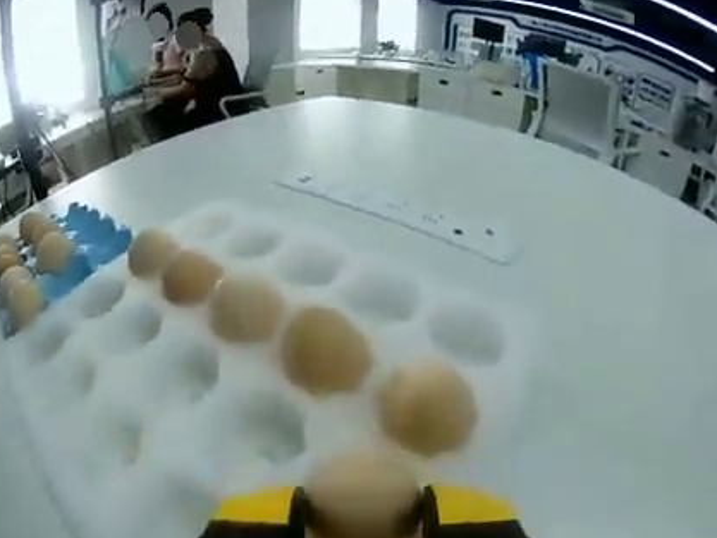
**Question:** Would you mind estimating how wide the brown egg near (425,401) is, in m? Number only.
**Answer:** 0.038

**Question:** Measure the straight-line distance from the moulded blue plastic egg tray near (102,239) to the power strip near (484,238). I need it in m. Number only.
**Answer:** 0.367

